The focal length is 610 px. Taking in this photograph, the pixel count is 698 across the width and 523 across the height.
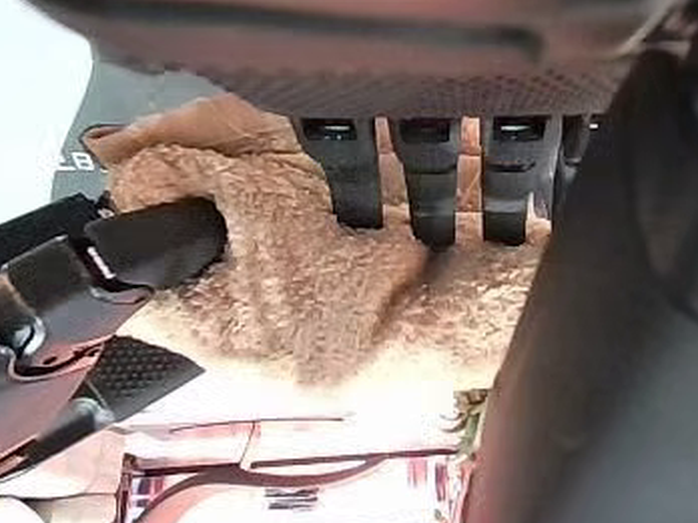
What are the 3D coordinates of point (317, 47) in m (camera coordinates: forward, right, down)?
(0.067, -0.003, -0.023)

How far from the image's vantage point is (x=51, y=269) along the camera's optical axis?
0.614 ft

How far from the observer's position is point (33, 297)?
0.609ft

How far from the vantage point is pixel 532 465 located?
0.070 metres

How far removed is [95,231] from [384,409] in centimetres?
9.6

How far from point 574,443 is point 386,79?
1.92 inches

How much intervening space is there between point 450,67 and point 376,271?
97mm

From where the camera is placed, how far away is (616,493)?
0.064 metres

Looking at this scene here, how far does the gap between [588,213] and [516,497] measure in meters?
0.038

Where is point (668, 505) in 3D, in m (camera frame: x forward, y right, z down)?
(0.062, 0.035, 0.027)

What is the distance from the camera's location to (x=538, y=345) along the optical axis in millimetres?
67

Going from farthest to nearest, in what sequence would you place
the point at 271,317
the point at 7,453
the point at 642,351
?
1. the point at 7,453
2. the point at 271,317
3. the point at 642,351

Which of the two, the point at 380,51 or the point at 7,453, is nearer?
the point at 380,51

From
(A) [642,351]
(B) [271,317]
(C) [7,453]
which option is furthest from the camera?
(C) [7,453]

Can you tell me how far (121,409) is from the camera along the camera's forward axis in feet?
0.900

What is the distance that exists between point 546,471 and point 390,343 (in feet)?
0.306

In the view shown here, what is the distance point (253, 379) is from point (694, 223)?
151 millimetres

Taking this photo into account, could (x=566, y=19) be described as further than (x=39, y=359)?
No

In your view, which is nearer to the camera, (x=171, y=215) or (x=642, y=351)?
(x=642, y=351)

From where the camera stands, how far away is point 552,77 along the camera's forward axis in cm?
6.9

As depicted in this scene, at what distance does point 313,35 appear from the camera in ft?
0.211

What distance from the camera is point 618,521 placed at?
6.6 centimetres

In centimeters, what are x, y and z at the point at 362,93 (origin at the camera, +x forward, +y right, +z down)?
(8.2, 0.2, -2.2)
